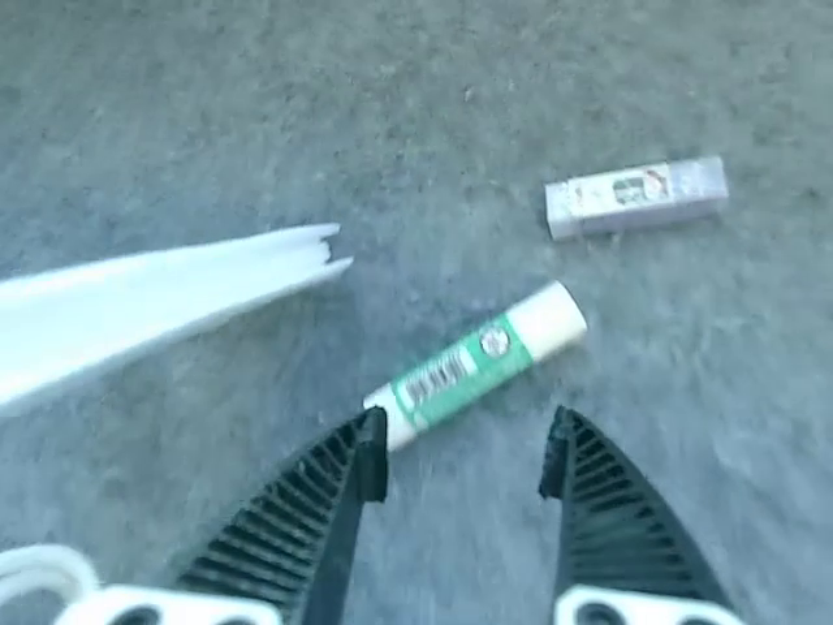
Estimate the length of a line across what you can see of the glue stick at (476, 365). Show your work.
True size ~ 2.0 cm
Opposite edges: (460, 338), (491, 390)
Size in the image = sqrt((491 - 460)**2 + (390 - 338)**2) = 61 px
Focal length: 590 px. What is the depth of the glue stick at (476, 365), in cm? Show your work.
Distance = focal length * true size / size in the image = 590 * 2.0 / 61 = 19.3 cm
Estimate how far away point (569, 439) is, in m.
0.119
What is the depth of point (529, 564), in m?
0.189
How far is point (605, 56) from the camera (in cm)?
23.7
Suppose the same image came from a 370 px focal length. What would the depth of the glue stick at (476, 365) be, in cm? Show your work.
Distance = focal length * true size / size in the image = 370 * 2.0 / 61 = 12.1 cm
